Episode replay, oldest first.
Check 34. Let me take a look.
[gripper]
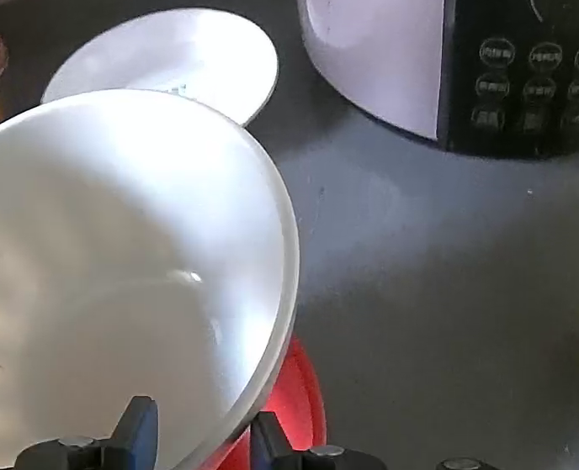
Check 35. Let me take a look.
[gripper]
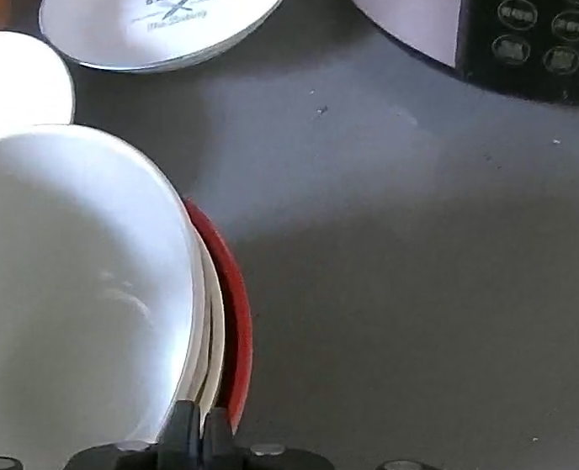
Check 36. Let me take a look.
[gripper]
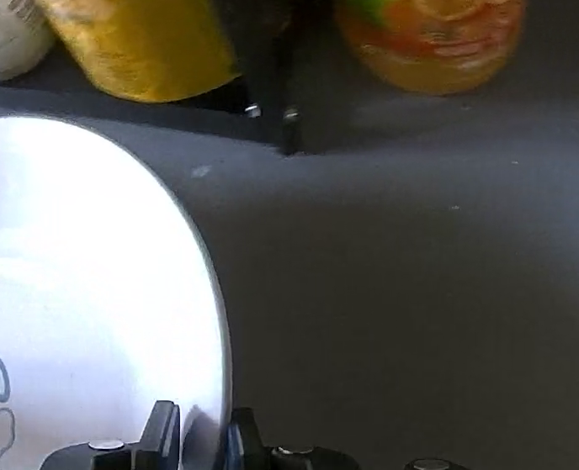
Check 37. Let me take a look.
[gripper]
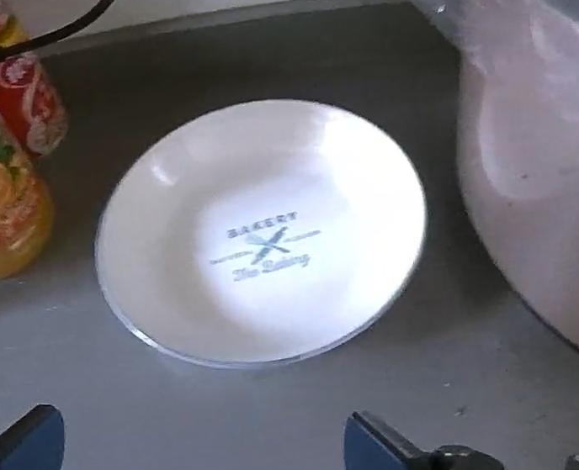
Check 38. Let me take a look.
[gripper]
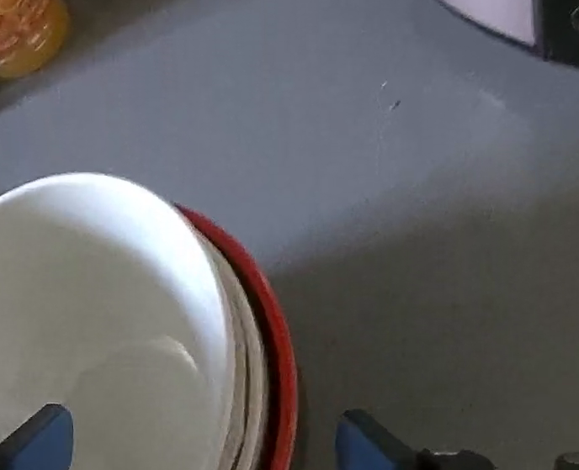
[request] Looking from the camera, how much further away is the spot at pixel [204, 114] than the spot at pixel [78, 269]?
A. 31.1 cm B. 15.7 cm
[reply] B.
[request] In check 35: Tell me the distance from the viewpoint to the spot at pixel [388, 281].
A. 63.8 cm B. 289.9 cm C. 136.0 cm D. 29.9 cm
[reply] D.
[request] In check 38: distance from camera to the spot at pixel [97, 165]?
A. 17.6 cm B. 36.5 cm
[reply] B.
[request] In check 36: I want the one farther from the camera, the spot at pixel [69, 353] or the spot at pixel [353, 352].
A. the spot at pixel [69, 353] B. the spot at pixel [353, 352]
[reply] B.
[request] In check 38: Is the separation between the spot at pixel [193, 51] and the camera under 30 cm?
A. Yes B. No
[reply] B.
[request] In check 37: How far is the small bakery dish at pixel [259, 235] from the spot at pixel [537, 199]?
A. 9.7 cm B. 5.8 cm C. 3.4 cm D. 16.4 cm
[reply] D.
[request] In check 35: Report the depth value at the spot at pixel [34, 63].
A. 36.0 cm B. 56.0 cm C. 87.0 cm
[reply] A.
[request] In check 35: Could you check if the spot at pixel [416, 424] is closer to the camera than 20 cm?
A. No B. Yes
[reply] A.
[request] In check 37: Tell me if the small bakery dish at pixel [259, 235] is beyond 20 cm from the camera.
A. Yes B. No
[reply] A.
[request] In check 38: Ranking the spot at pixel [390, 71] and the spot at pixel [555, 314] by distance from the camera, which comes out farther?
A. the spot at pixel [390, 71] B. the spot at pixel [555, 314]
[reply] A.
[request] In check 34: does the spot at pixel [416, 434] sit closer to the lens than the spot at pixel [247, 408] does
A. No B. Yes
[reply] A.
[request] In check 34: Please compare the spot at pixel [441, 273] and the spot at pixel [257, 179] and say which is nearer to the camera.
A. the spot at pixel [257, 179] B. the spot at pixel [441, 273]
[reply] A.
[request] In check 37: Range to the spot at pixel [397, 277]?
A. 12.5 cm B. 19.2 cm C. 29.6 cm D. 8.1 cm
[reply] C.
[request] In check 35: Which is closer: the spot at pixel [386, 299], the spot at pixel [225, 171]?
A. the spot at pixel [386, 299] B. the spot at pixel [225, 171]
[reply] A.
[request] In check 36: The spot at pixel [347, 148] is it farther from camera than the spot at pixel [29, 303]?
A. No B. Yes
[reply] B.
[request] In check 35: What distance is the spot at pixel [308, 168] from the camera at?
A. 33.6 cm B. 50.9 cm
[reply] A.
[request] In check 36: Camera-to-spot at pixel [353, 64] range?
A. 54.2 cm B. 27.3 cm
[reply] B.
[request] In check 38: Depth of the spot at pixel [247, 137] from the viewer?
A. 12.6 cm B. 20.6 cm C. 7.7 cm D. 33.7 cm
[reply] D.
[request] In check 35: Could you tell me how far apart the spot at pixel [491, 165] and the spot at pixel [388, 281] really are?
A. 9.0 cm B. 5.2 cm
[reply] A.
